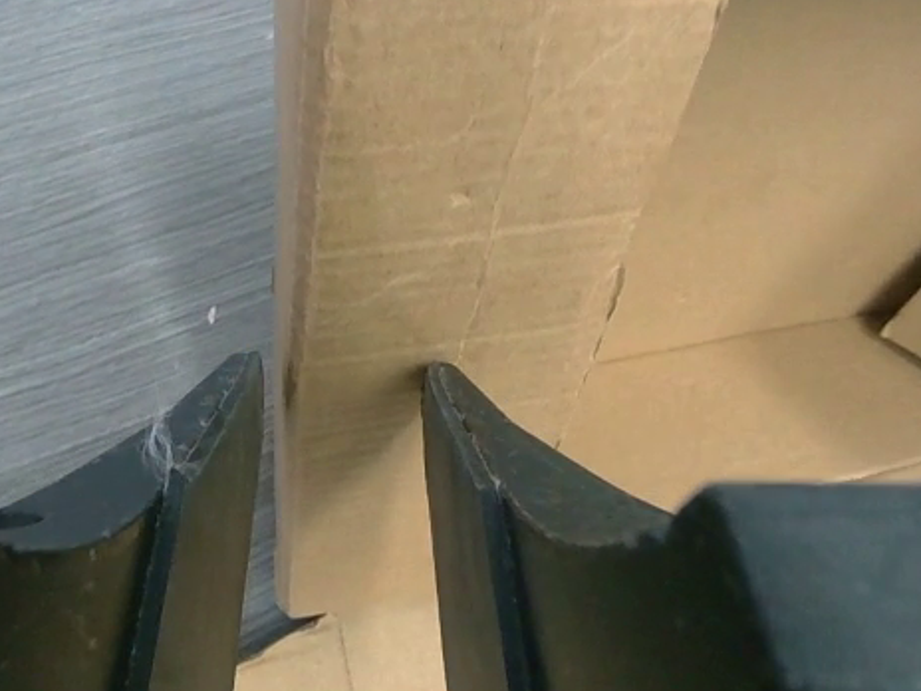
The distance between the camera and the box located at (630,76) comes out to 4.3 in.
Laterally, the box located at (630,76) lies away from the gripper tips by 1.7 in to the right.
